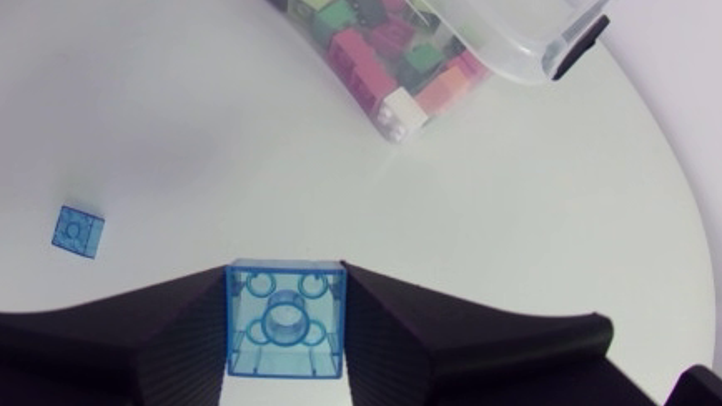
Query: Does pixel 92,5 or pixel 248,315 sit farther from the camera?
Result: Pixel 92,5
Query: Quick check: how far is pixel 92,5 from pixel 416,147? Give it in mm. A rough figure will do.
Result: 343mm
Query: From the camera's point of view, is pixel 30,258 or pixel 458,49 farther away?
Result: Pixel 30,258
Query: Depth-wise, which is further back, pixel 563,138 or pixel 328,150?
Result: Pixel 563,138
